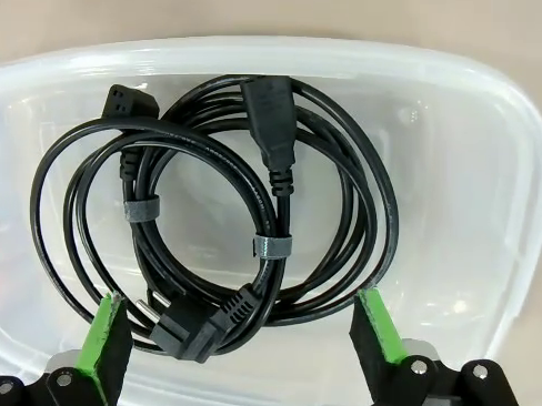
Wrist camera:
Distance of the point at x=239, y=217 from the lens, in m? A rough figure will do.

Roughly 0.27 meters.

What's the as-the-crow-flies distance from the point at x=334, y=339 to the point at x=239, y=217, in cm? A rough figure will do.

I get 12 centimeters.

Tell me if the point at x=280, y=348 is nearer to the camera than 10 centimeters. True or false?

False

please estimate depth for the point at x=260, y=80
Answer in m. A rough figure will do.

The point at x=260, y=80 sits about 0.18 meters away.

